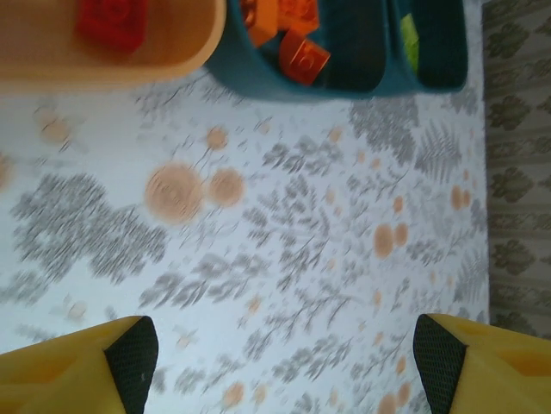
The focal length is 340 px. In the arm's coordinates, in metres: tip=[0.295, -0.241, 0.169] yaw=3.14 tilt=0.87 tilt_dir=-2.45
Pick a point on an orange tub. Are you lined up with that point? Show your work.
Orange tub: pixel (43, 53)
Where the gripper would land if it went straight down: (119, 275)
Error right in the image ≈ -0.042 m
Error up in the image ≈ 0.125 m
Image right, in the arm's axes = (cos(yaw), sin(yaw)) = (cos(3.14), sin(3.14)) = (-1.000, 0.002)
Image up, in the arm's axes = (-sin(yaw), cos(yaw)) = (-0.002, -1.000)
Move = error right × image right + error up × image up = -0.042 × (-1.000, 0.002) + 0.125 × (-0.002, -1.000) = (0.042, -0.125) m
New position = tip + move = (0.295, -0.241) + (0.042, -0.125) = (0.337, -0.366) m
Length of the move = √(0.042² + (-0.125)²) = 0.132 m
Lined up (within 0.02 m)? 0.132 ≥ 0.02, so no
